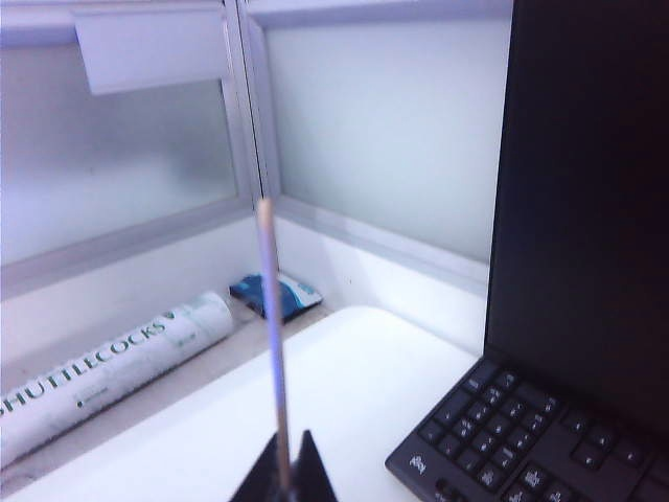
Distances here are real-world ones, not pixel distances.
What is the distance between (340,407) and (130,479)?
192 millimetres

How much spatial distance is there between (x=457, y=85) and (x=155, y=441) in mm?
434

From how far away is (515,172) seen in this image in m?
0.320

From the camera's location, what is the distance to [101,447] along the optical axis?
17.19 inches

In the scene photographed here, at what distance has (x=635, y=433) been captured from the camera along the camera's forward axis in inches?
13.33

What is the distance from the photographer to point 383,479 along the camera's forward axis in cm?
38.9

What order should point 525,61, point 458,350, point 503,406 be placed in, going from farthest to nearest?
point 458,350, point 503,406, point 525,61

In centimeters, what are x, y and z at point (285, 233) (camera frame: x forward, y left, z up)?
(73.0, 8.5, 2.6)

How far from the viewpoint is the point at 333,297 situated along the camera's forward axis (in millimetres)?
695

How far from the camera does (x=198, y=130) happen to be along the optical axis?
2.226 feet

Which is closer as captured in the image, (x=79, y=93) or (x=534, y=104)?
(x=534, y=104)

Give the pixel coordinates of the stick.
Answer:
(273,345)

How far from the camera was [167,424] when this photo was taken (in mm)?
458

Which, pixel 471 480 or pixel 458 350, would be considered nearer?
pixel 471 480

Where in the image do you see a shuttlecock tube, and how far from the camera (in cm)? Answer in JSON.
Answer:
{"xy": [115, 366], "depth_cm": 54.0}

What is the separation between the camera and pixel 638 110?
254 mm

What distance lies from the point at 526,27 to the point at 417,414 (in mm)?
332

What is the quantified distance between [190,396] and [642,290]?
1.344ft

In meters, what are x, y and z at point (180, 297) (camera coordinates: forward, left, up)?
(0.701, 0.237, -0.069)
